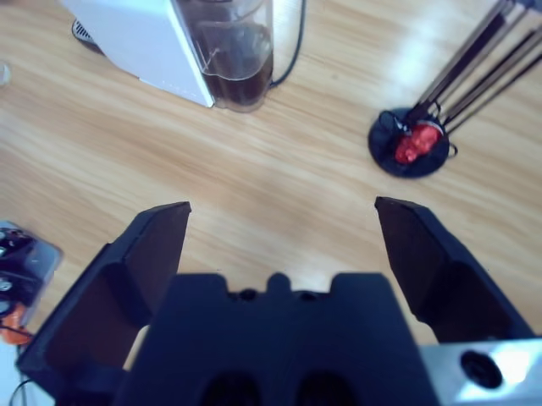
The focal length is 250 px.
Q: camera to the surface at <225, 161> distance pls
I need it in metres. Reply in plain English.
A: The depth at the surface at <225, 161> is 0.356 metres.
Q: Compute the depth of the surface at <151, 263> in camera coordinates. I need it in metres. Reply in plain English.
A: The surface at <151, 263> lies at roughly 0.085 metres from the camera.
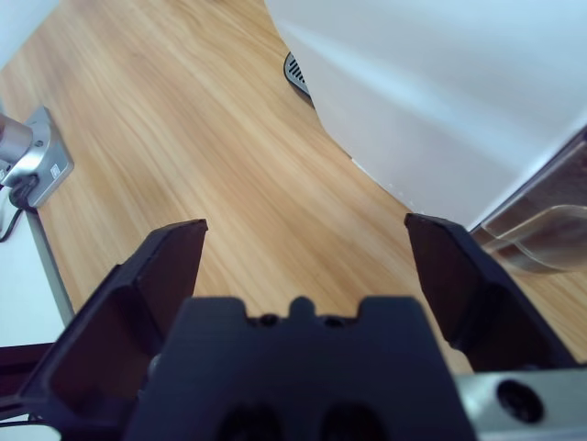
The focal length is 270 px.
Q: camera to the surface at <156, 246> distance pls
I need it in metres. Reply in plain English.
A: The depth at the surface at <156, 246> is 0.087 metres.
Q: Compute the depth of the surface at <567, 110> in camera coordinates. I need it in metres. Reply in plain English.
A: The surface at <567, 110> lies at roughly 0.077 metres from the camera.
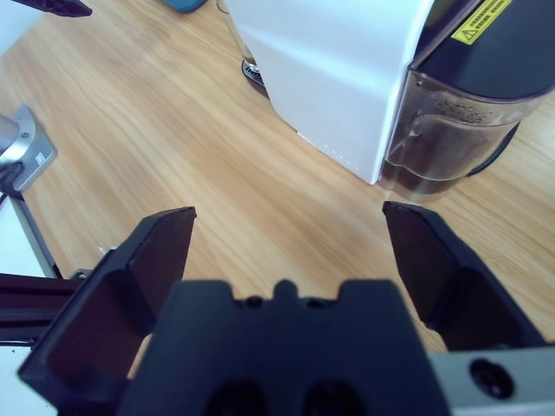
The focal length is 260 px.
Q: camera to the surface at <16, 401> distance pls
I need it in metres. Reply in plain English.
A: The depth at the surface at <16, 401> is 0.339 metres.
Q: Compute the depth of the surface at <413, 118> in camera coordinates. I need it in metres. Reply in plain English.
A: The surface at <413, 118> lies at roughly 0.179 metres from the camera.
